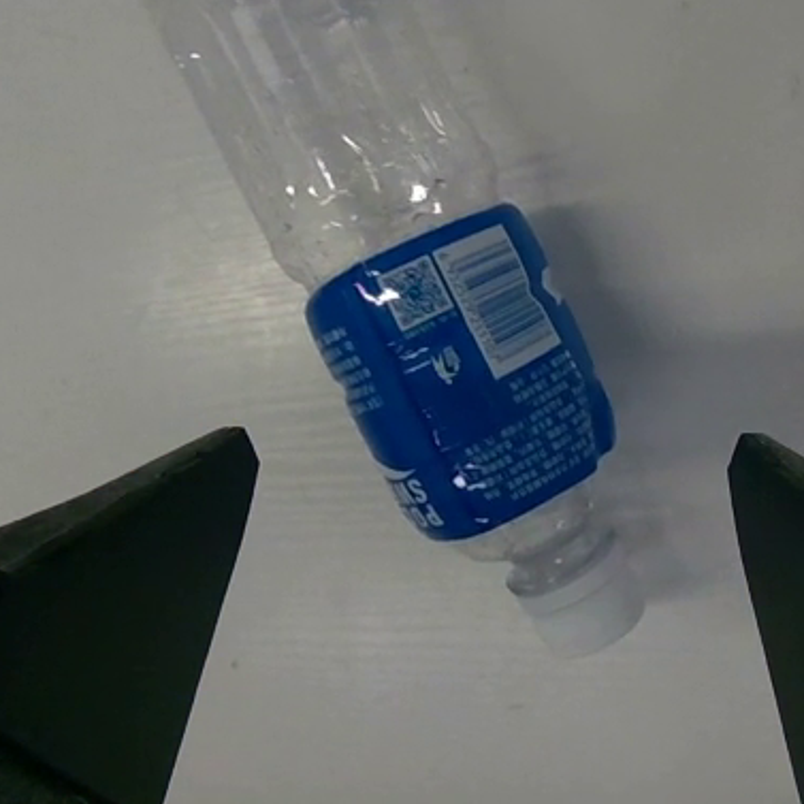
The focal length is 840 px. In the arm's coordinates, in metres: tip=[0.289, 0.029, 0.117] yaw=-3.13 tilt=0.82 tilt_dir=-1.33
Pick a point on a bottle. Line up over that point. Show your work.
Bottle: pixel (442, 323)
Going straight down, the gripper lands at: (545, 409)
Gap right in the picture ≈ -0.023 m
Gap up in the picture ≈ 0.020 m
Picture right, in the arm's axes = (cos(yaw), sin(yaw)) = (cos(-3.13), sin(-3.13)) = (-1.000, -0.012)
Picture up, in the arm's axes = (-sin(yaw), cos(yaw)) = (0.012, -1.000)
Move = gap right · picture right + gap up · picture up = -0.023 · (-1.000, -0.012) + 0.020 · (0.012, -1.000) = (0.023, -0.020) m
Goal = tip + move = (0.289, 0.029) + (0.023, -0.020) = (0.312, 0.009) m
Distance to move = √(0.023² + (-0.020)²) = 0.030 m
Lined up already (within 0.02 m)? 0.030 ≥ 0.02, so no
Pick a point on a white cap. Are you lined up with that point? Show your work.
White cap: pixel (579, 617)
Going straight down, the gripper lands at: (545, 409)
Gap right in the picture ≈ 0.005 m
Gap up in the picture ≈ -0.056 m
Picture right, in the arm's axes = (cos(yaw), sin(yaw)) = (cos(-3.13), sin(-3.13)) = (-1.000, -0.012)
Picture up, in the arm's axes = (-sin(yaw), cos(yaw)) = (0.012, -1.000)
Move = gap right · picture right + gap up · picture up = 0.005 · (-1.000, -0.012) + (-0.056) · (0.012, -1.000) = (-0.006, 0.056) m
Goal = tip + move = (0.289, 0.029) + (-0.006, 0.056) = (0.283, 0.085) m
Distance to move = √((-0.006)² + 0.056²) = 0.056 m
Lined up (within 0.02 m)? 0.056 ≥ 0.02, so no
